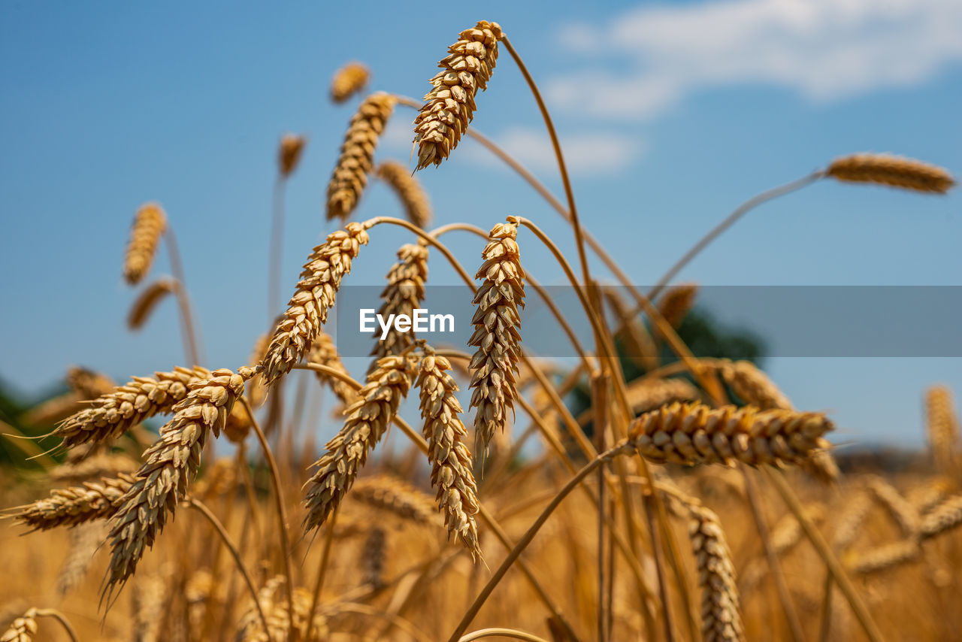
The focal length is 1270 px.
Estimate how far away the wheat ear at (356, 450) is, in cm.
47.0
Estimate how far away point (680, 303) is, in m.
1.81
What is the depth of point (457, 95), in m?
0.51
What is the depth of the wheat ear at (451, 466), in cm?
46.0
